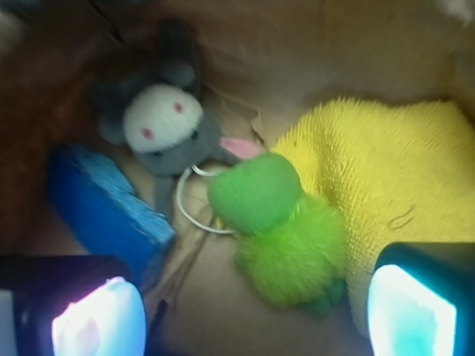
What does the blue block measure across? approximately 3.2 centimeters
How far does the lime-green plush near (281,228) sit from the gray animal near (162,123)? approximately 6.0 centimeters
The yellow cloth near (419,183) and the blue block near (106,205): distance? approximately 12.9 centimeters
